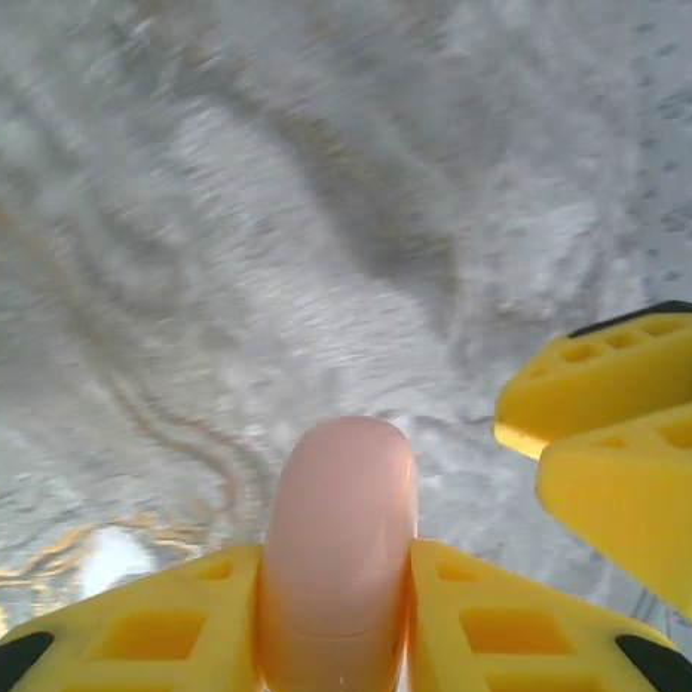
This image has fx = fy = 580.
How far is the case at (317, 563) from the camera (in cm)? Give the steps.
Real span ≈ 2.0 cm
Opposite edges: (263, 558), (407, 572)
Apparent span = √((407 - 263)² + (572 - 558)²) = 145 px
Depth = focal length × real span / apparent span = 580 × 2.0 / 145 = 8.0 cm
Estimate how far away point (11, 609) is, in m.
0.133
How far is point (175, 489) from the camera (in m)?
0.167
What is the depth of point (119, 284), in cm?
15.3
